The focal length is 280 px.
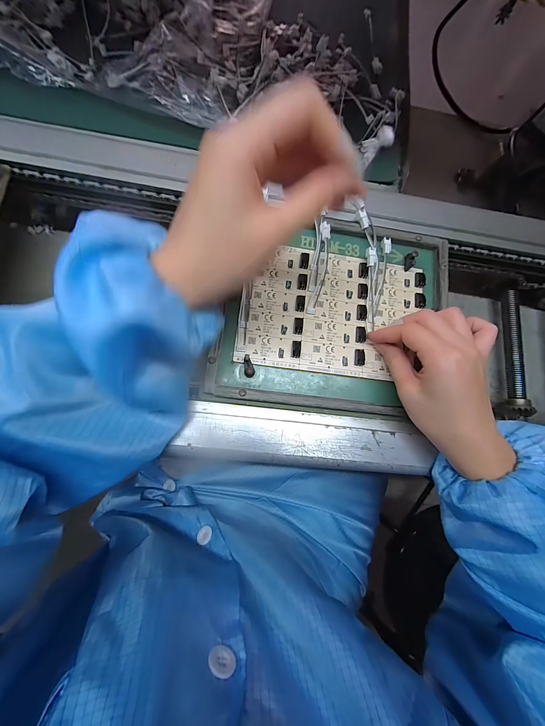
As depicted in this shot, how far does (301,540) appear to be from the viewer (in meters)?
0.403

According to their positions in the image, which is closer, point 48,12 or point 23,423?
point 23,423

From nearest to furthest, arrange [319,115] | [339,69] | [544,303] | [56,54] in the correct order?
[319,115] → [56,54] → [339,69] → [544,303]

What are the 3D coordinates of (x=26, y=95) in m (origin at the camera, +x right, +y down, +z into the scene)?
(-0.275, -0.300, 0.310)

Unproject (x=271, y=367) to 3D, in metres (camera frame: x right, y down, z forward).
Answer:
(-0.001, 0.004, 0.273)

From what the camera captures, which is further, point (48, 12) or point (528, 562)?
point (48, 12)

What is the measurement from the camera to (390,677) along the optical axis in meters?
0.236

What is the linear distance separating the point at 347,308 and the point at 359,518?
0.347 metres

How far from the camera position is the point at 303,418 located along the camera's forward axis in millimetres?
261

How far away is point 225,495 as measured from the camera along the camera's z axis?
0.419 m

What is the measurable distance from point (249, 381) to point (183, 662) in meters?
0.203

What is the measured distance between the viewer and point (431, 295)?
0.985 ft

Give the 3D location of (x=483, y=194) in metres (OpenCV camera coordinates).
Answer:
(0.340, -0.272, 0.446)

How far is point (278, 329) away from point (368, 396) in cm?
11.3

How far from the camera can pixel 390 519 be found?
67.5cm

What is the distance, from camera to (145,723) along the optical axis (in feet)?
0.494

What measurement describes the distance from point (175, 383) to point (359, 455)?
178 mm

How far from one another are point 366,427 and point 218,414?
141 mm

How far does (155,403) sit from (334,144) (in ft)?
0.664

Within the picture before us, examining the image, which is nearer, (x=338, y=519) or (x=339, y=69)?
(x=339, y=69)

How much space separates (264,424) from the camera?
254 millimetres

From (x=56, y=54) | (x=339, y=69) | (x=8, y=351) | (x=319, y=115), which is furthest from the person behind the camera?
(x=339, y=69)

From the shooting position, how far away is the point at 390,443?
26.3 centimetres
